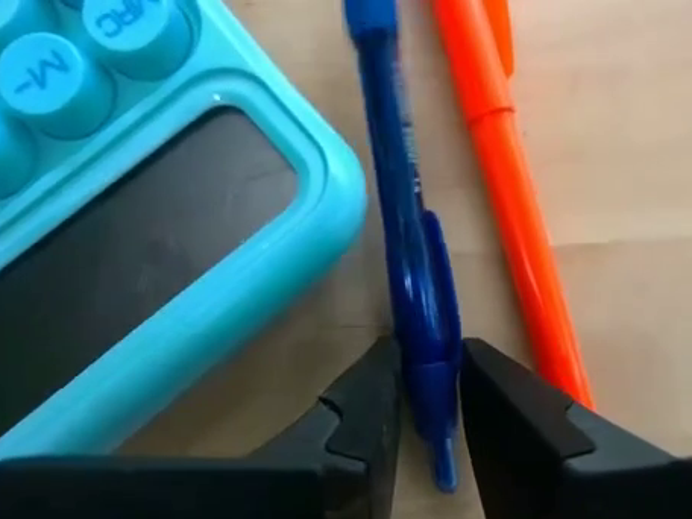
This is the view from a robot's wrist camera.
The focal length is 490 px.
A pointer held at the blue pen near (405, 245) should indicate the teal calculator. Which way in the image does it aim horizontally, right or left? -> left
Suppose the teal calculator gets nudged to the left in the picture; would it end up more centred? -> no
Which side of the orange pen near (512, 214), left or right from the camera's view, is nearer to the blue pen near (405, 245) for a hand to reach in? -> left
